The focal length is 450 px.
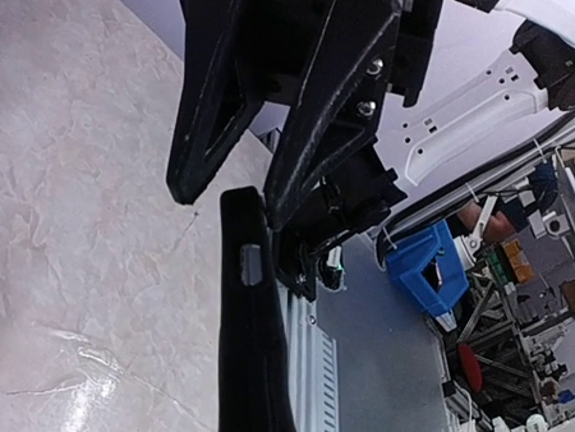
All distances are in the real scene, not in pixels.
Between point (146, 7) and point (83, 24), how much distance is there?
0.186 m

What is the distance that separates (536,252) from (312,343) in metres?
3.951

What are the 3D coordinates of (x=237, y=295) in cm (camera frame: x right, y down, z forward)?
(-1.0, 1.6, 8.9)

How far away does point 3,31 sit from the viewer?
306 mm

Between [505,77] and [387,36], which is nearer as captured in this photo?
[387,36]

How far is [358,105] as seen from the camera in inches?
6.33

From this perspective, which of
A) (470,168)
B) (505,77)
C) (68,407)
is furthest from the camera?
(470,168)

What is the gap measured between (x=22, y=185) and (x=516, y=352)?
151.56 inches

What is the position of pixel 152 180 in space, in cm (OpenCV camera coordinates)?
(-11.8, -3.1, 38.5)

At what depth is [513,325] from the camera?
11.328ft

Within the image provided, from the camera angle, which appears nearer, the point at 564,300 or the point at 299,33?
the point at 299,33

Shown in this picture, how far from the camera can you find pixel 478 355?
11.465 feet

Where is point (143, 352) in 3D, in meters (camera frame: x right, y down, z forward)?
(-0.095, 0.091, 0.281)

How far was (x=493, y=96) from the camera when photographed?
438mm

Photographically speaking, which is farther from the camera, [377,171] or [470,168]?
[470,168]

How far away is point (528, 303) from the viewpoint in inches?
140.17

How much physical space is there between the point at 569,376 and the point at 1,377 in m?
4.086

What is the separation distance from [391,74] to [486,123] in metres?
0.335

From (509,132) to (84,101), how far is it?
25.72 inches

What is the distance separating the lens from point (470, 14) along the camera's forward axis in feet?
1.941

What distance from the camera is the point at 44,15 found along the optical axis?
0.364 m

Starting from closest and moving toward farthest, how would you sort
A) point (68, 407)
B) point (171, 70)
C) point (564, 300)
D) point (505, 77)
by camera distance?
point (68, 407), point (505, 77), point (171, 70), point (564, 300)

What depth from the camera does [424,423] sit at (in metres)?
0.626
